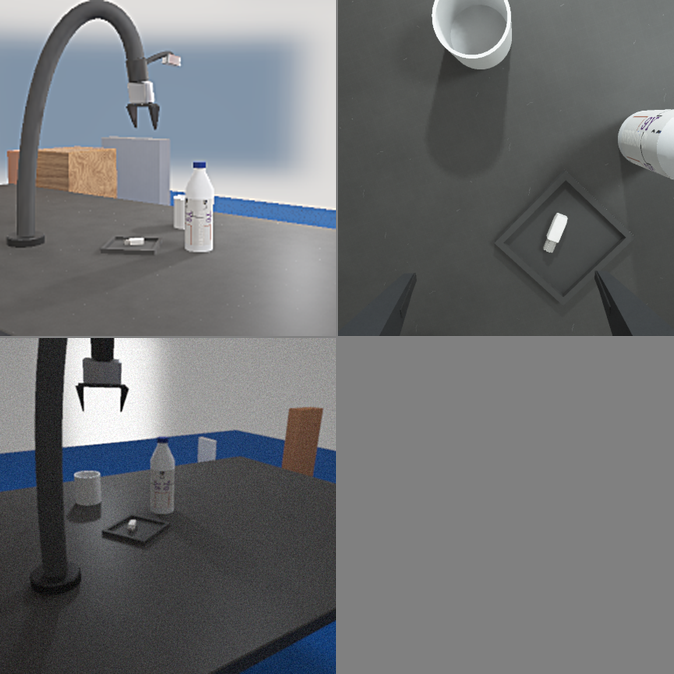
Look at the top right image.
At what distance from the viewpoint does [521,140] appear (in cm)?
42.8

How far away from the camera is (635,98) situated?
417 millimetres

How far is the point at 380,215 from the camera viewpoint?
44.7 centimetres

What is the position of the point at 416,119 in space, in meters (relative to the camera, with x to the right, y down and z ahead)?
(-0.106, -0.057, 0.428)

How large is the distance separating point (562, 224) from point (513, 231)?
0.06 m

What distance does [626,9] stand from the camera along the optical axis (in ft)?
1.32

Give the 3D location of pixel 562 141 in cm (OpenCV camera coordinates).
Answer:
(6.7, -3.1, 42.7)

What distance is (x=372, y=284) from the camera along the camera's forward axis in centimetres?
46.0

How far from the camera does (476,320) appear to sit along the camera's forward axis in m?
0.46

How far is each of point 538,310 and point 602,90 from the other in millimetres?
284

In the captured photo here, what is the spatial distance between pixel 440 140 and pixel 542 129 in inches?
4.76

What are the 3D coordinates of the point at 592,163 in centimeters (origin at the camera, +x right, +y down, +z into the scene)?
(10.3, -0.6, 43.0)

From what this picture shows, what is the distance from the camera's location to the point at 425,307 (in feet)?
1.52

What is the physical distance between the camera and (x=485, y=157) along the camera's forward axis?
0.43 m

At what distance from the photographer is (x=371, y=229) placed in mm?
450
